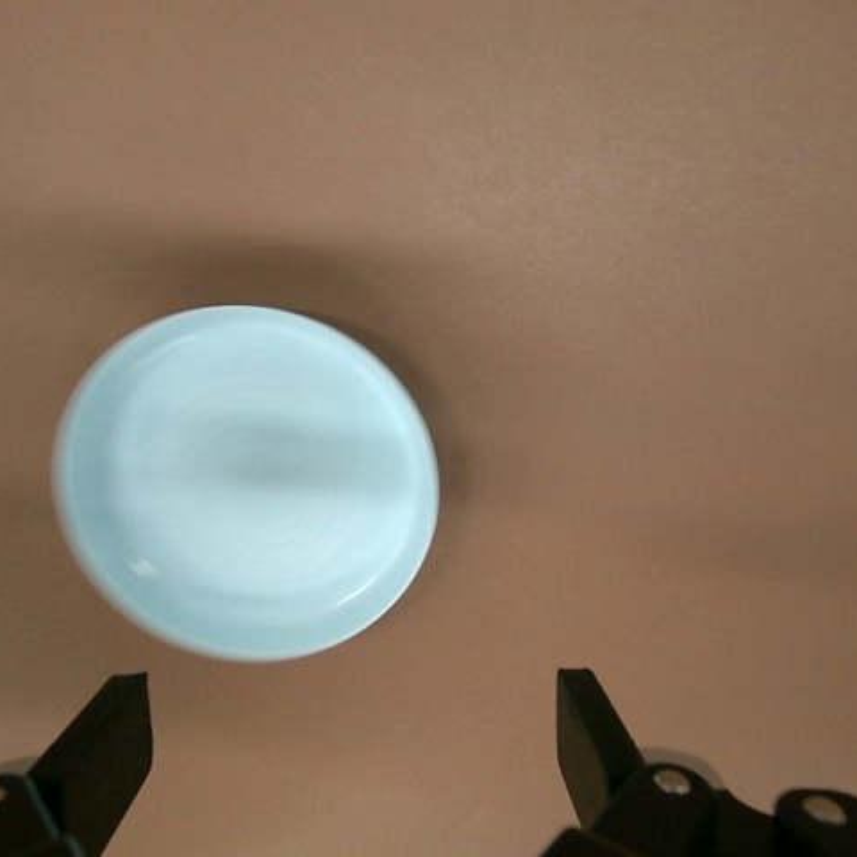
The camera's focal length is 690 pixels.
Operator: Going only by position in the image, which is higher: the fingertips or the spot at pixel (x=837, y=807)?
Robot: the fingertips
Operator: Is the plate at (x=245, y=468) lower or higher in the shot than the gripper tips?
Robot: higher
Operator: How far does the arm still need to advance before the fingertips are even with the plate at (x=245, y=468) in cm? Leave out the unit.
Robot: 18.3
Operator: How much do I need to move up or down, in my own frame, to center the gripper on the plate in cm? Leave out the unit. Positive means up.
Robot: 2.0
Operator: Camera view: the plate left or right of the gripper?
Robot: left
